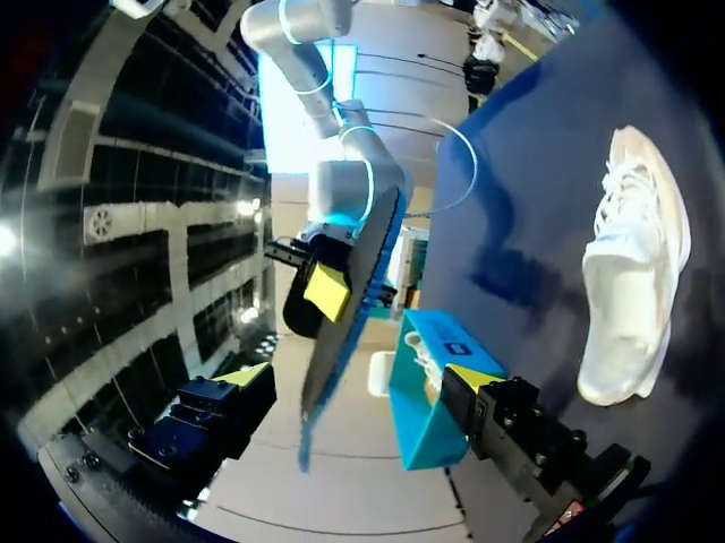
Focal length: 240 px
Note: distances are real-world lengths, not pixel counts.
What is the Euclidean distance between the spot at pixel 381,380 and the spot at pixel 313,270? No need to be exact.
About 209 centimeters.

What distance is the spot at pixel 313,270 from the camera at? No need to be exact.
About 21 centimeters.

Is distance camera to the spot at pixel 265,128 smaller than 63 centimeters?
No.

